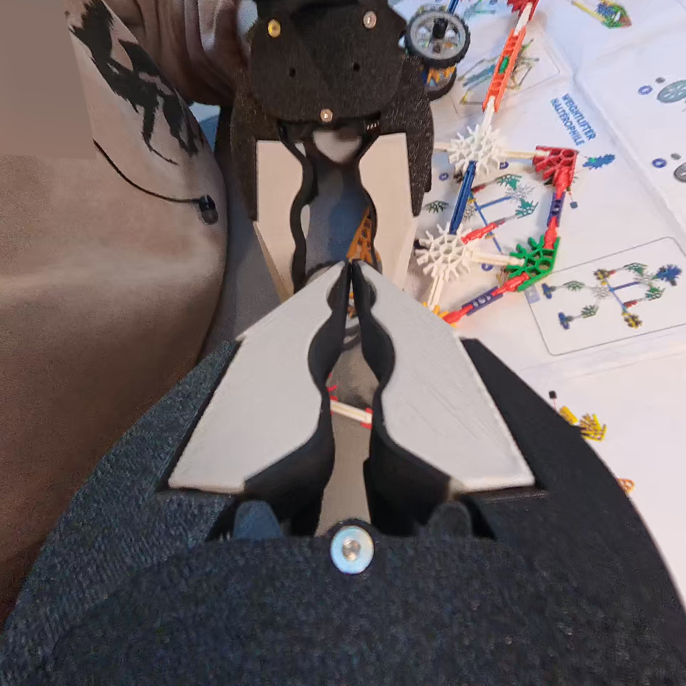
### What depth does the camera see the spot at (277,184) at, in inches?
Estimated at 7 in.

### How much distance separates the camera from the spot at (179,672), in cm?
5 cm.

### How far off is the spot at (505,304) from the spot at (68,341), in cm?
Roughly 24 cm in a straight line.

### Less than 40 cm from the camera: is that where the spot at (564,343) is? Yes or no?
Yes

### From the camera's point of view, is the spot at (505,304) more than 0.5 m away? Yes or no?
No

